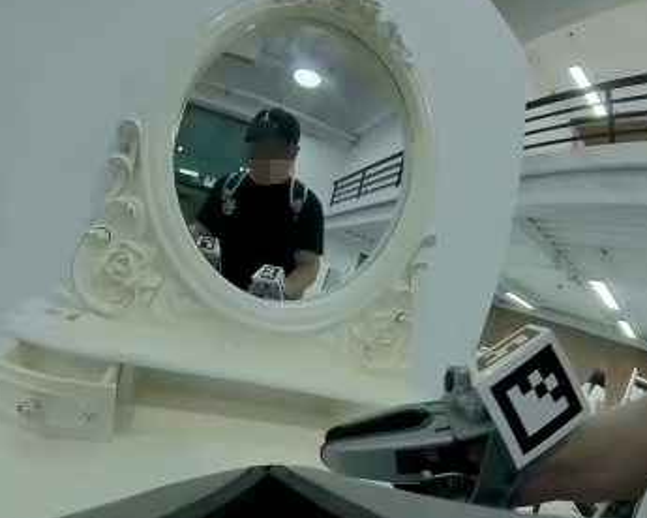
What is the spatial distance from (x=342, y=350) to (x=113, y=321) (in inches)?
16.74

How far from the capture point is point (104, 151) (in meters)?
0.379

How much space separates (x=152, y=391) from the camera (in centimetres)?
36.2

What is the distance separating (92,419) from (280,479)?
0.924ft

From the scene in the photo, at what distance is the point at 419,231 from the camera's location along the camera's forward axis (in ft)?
1.997

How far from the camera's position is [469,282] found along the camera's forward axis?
2.409 ft

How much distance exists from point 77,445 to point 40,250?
1.135 ft

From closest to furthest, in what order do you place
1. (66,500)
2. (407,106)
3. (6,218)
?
(66,500) < (6,218) < (407,106)

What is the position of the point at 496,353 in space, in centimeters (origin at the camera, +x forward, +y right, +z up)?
(20.3, 13.5, -6.5)

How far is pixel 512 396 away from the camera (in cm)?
15.4

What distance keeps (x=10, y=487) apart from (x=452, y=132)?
0.953 meters

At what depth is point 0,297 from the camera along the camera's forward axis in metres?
0.300

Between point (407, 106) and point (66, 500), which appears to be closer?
point (66, 500)

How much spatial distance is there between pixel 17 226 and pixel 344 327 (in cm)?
63.2

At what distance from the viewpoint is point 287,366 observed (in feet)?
1.525

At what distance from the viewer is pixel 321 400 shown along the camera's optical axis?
1.605 ft

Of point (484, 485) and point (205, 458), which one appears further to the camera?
point (205, 458)

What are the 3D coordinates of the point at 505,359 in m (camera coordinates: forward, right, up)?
(0.171, 0.122, -0.059)

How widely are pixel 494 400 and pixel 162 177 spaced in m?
0.480

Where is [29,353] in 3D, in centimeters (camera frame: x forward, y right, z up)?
(22.4, -36.8, -9.8)

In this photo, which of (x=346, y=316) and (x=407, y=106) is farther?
(x=407, y=106)

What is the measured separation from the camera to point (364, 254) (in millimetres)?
594

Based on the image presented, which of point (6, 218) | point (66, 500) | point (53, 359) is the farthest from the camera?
point (6, 218)
